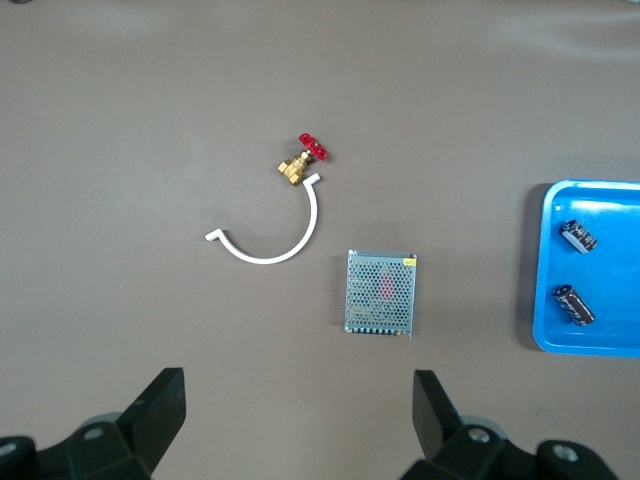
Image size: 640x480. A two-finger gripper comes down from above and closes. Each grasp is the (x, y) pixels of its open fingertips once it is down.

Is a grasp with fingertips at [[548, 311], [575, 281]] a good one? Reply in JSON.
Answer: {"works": true}

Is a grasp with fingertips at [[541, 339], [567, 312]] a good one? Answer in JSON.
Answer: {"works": false, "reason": "finger_hits_object"}

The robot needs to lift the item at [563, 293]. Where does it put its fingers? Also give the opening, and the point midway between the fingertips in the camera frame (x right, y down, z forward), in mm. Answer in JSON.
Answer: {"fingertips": [[556, 321], [577, 286]], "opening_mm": 62, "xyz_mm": [381, 93, 601]}

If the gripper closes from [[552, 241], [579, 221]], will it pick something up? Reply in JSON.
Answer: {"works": true}

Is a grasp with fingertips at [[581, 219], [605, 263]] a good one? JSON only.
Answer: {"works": false, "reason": "slips"}

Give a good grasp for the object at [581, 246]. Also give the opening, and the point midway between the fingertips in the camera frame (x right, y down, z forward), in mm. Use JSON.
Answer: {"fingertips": [[567, 211], [575, 261]], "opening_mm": 79, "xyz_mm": [384, -12, 596]}

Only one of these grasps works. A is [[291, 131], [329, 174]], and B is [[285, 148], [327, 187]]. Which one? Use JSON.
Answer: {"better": "A", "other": "blocked"}

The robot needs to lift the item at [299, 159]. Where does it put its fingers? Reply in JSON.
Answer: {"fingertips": [[292, 151], [312, 171]]}

